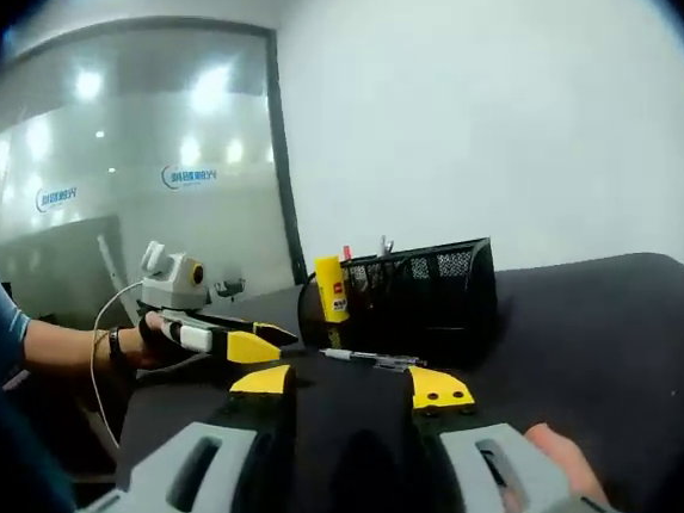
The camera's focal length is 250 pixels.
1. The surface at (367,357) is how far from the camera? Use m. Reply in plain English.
About 0.243 m from the camera.
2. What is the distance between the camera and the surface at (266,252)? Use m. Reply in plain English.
Maybe 1.083 m.
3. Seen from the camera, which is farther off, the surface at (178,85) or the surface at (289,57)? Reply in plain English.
I think the surface at (289,57).
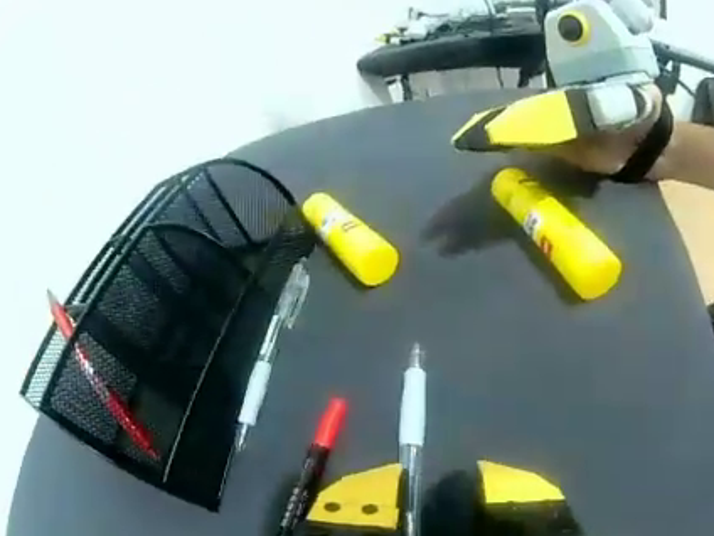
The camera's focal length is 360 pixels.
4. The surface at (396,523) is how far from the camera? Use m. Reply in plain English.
About 0.069 m from the camera.
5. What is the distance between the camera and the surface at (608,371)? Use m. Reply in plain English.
Maybe 0.131 m.
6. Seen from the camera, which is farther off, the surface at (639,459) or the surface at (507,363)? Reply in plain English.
I think the surface at (507,363).
